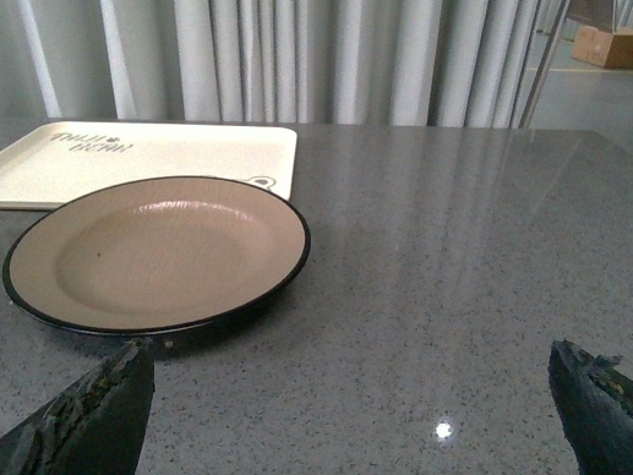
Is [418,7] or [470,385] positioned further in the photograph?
[418,7]

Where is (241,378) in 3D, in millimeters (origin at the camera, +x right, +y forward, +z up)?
(-49, 314, -92)

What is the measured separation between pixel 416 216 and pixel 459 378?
0.239 meters

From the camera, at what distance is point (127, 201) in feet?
1.479

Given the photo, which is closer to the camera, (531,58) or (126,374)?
(126,374)

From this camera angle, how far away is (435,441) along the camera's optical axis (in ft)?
0.918

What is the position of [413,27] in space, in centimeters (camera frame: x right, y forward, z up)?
(14.6, 74.2, 31.7)

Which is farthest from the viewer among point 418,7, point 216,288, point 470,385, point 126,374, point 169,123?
point 169,123

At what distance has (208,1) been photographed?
2.342 ft

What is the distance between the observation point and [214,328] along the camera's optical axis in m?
0.356

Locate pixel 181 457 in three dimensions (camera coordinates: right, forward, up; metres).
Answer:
(-0.074, 0.263, -0.121)

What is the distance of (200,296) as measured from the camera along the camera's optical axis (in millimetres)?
370

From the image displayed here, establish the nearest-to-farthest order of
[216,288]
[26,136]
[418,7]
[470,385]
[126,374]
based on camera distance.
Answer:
1. [126,374]
2. [470,385]
3. [216,288]
4. [26,136]
5. [418,7]

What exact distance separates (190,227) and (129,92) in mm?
425

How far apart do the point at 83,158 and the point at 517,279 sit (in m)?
0.546

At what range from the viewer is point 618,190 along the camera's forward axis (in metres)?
0.610

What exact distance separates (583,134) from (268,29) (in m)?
0.535

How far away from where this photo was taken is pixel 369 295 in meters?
0.402

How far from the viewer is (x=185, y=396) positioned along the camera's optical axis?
0.985 ft

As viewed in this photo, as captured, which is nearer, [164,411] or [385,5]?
[164,411]

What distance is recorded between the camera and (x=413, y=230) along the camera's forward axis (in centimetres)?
50.0

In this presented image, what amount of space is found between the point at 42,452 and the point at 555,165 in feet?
2.387

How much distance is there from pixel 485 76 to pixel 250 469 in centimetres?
70.9
